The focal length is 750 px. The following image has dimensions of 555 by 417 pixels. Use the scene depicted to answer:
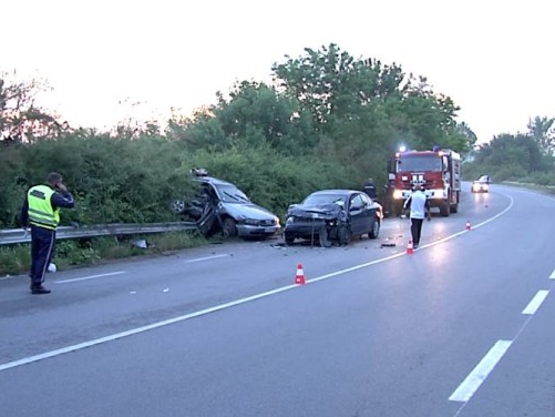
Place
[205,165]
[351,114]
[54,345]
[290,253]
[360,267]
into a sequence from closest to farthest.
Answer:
[54,345] < [360,267] < [290,253] < [205,165] < [351,114]

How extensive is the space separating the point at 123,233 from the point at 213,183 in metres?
4.78

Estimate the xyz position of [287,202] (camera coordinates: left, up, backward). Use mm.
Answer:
(-405, 247, -30520)

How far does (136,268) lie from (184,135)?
2413 cm

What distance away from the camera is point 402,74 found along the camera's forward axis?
74290 millimetres

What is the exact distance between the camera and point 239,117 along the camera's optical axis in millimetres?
42953

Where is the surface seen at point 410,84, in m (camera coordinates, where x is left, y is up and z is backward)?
(-13.28, 12.34, -75.23)

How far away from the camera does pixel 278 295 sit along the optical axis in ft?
37.8

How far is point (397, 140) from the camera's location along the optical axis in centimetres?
4750

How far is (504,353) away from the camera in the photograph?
759 cm

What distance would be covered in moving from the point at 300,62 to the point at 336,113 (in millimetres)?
4839

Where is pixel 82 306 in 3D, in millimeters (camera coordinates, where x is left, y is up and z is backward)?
(2706, -1361, -10416)

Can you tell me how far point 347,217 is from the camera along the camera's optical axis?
21.1 meters

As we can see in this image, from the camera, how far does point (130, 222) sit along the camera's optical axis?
1972cm

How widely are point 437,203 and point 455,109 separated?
41.3 metres

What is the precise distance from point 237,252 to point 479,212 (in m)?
24.6

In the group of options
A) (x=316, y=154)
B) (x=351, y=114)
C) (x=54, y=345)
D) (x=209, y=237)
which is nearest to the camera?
(x=54, y=345)

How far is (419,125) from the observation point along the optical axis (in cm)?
6257

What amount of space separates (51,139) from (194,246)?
5006 mm

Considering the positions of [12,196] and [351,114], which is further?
[351,114]

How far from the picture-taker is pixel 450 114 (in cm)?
7333

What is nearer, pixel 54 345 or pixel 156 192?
pixel 54 345
